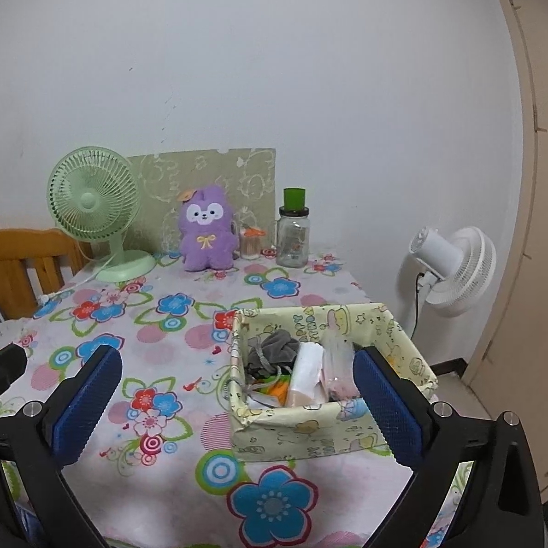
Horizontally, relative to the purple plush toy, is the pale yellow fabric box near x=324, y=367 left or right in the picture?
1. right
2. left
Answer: 1
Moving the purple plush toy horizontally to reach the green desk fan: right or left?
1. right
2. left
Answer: 2
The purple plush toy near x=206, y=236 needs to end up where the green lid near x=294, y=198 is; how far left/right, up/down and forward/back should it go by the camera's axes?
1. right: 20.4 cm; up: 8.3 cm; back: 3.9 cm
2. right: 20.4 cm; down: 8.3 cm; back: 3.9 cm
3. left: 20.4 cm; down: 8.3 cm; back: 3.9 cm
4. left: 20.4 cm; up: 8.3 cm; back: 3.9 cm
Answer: 1
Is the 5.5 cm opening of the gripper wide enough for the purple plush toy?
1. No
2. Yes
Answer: 1
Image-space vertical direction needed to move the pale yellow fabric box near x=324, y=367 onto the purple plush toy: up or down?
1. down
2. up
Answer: 2
